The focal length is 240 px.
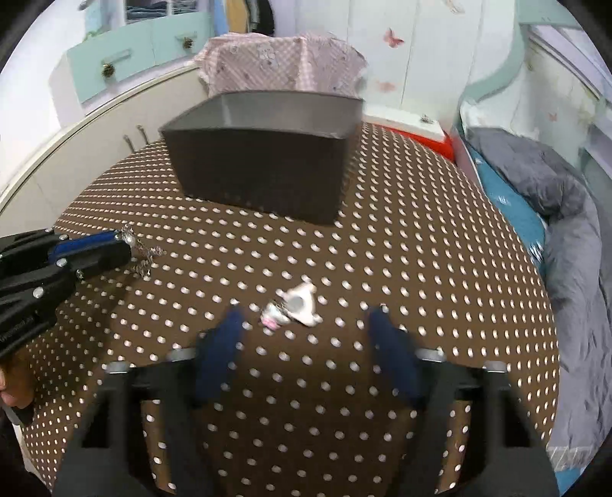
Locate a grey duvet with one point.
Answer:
(555, 199)

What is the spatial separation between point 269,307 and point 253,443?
73mm

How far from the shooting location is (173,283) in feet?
0.442

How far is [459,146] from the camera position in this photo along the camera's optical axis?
103.8 centimetres

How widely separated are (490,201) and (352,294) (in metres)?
0.194

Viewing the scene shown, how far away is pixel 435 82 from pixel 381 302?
1582 mm

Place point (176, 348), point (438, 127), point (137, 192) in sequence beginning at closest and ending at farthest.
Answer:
1. point (176, 348)
2. point (137, 192)
3. point (438, 127)

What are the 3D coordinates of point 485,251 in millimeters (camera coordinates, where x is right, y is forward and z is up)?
(145, 150, -1)

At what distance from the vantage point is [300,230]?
6.41 inches

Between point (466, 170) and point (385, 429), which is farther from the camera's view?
point (466, 170)

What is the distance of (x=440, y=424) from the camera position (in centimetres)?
4.4

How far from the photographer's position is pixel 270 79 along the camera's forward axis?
75.1cm

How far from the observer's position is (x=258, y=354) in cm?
11.0

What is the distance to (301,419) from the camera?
8.9cm

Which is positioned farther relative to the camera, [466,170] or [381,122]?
[381,122]

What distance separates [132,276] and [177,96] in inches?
36.32

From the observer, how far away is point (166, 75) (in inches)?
23.50

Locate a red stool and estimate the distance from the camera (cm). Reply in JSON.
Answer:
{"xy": [437, 146], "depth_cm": 105.4}

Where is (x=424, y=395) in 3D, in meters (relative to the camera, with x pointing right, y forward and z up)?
(0.039, 0.059, -0.048)
